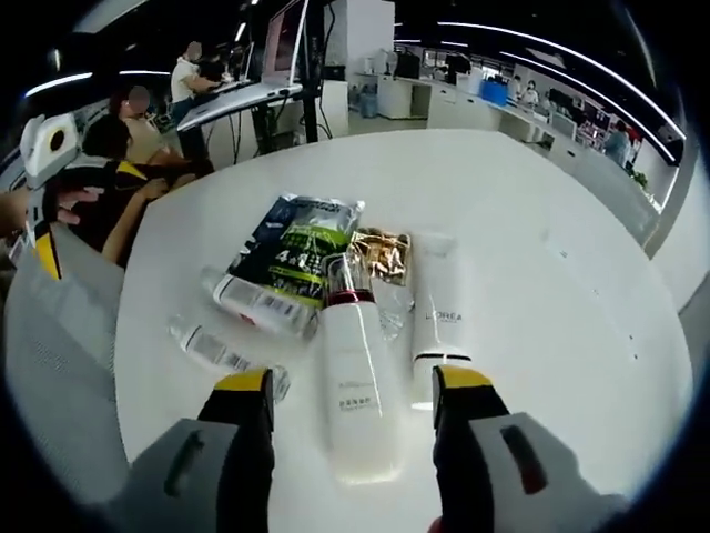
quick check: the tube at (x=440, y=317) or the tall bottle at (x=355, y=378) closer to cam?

the tall bottle

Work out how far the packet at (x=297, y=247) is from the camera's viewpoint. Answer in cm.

about 23.9 centimetres

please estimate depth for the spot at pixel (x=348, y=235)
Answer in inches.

about 10.0 inches

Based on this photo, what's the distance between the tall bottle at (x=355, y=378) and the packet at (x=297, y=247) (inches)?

about 6.1 inches

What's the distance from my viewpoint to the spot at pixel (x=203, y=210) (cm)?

about 30.3 centimetres

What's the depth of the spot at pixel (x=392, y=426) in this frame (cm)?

about 10.6 centimetres

